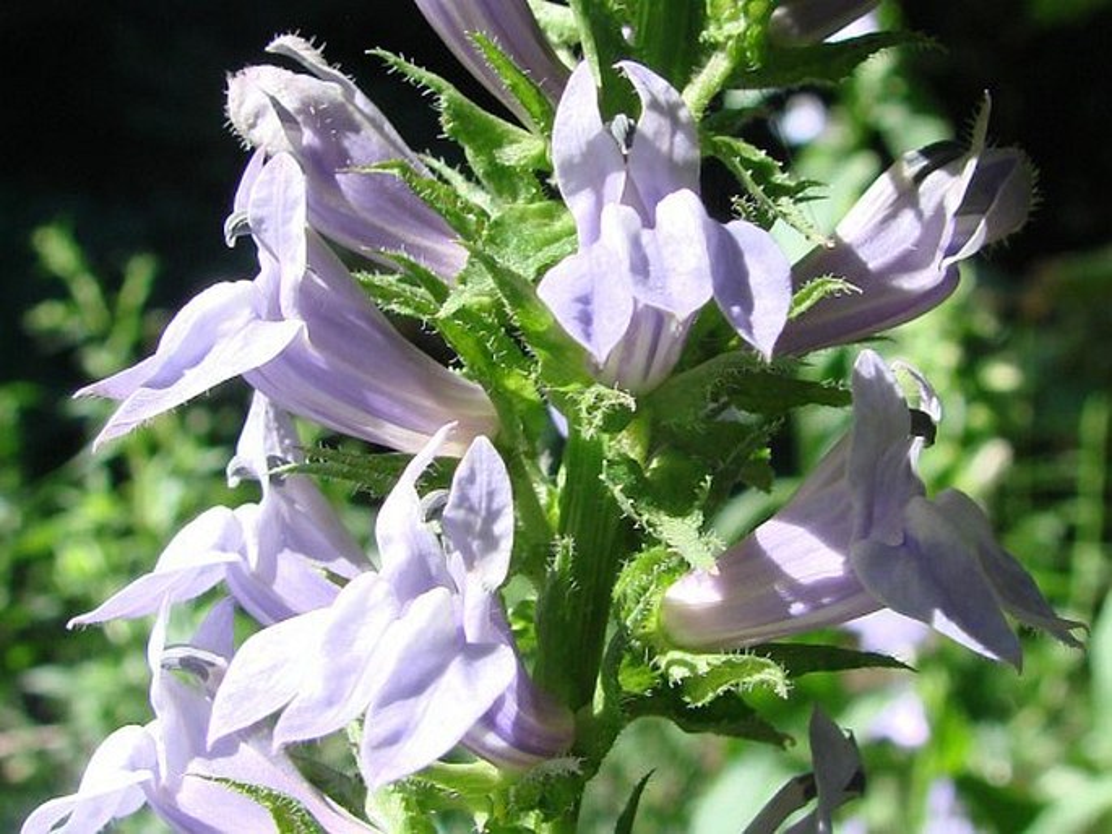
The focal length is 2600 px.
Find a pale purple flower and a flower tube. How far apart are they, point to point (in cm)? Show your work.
Pale purple flower: at (299, 343), depth ≈ 17.0 cm
Flower tube: at (866, 549), depth ≈ 16.0 cm
Offset in the image plane ≈ 3.8 cm
Depth offset = 17.0 - 16.0 = 1.0 cm
Straight-line distance = √(offset in the image plane² + depth offset²) = √(3.8² + 1.0²) = 3.9 cm
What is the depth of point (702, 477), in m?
0.168
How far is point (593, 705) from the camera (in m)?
0.171
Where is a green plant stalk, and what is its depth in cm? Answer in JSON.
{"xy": [580, 578], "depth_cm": 17.3}
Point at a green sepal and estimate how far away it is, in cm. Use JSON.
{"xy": [736, 391], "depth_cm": 17.0}
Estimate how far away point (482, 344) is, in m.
0.169
